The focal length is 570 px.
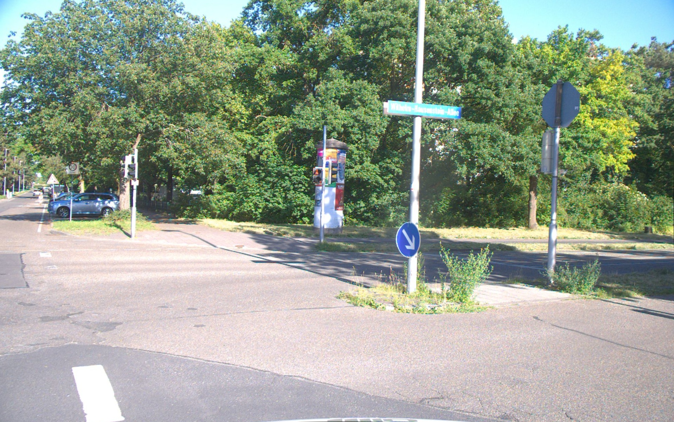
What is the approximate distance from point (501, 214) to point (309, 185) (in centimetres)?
1703

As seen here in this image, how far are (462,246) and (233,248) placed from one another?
10.4 metres

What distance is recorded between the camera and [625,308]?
9787 mm

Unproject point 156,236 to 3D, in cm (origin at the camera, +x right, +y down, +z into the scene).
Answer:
(-731, 108, 2227)

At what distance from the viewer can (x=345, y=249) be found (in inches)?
824

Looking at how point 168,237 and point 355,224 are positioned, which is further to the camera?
point 355,224

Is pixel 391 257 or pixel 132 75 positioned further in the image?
pixel 132 75

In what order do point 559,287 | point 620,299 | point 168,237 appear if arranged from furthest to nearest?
1. point 168,237
2. point 559,287
3. point 620,299

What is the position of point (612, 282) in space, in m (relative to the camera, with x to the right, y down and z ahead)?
(5.82, 1.54, 12.21)

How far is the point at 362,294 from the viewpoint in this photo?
367 inches

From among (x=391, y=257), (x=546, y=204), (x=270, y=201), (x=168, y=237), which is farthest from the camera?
(x=546, y=204)

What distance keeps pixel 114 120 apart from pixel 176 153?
3.57 meters

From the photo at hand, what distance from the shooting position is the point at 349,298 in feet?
31.4

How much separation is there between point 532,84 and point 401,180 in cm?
942

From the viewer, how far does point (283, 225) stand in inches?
1140

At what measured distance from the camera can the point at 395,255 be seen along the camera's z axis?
64.6 ft

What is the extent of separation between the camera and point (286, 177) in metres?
32.6

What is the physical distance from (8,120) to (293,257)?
57.7ft

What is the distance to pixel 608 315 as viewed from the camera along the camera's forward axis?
900 centimetres

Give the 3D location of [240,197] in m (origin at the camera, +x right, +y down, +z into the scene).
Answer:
(-6.06, -0.58, 33.64)

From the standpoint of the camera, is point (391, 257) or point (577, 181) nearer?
point (391, 257)

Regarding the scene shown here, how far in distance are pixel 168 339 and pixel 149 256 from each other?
31.2 feet

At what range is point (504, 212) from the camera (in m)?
42.8
